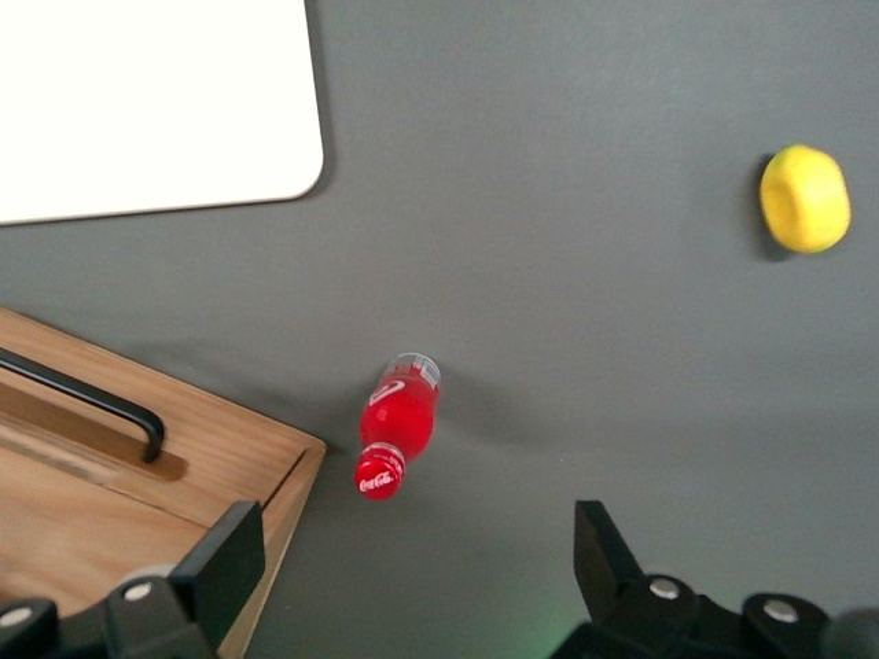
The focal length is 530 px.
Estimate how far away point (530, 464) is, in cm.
50.9
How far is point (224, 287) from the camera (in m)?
0.474
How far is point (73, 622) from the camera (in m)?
0.099
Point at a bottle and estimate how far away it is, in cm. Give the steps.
Position in the image: (398, 412)
Edge pixels: (364, 410), (427, 442)
Size in the image = √((427 - 364)² + (442 - 410)²) = 71 px
Real size ≈ 4.9 cm
Distance from the camera = focal length · real size / size in the image = 530 · 4.9 / 71 = 36.6 cm
